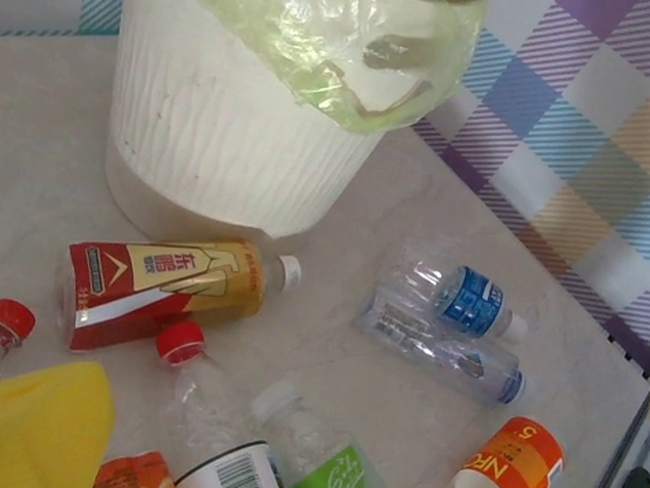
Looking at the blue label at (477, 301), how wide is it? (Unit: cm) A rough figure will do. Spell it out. Five centimetres.
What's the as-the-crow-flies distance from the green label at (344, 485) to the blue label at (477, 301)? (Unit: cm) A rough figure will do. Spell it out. Twenty-three centimetres.
